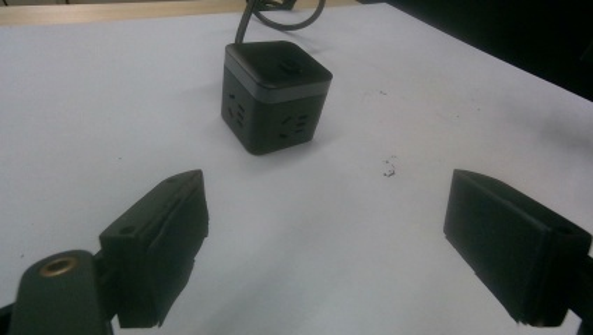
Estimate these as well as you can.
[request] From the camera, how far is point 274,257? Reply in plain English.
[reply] Seen from the camera, point 274,257 lies at a depth of 17 centimeters.
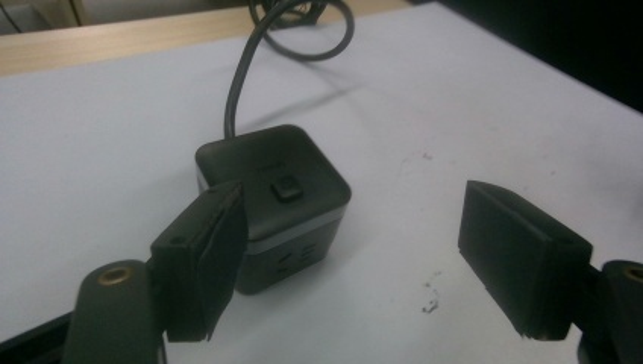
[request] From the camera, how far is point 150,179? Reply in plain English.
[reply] Seen from the camera, point 150,179 lies at a depth of 21 centimeters.
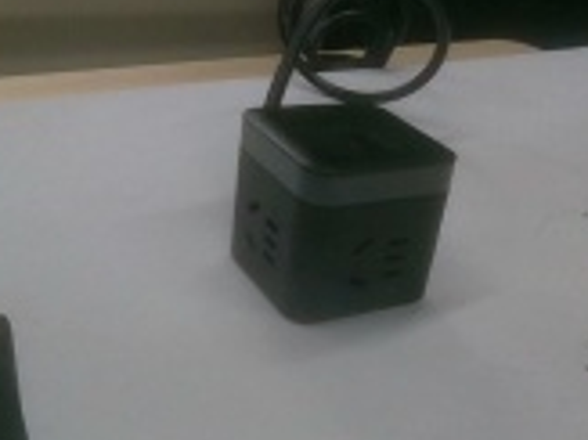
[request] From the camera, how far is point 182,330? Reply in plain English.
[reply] Seen from the camera, point 182,330 lies at a depth of 26 centimeters.
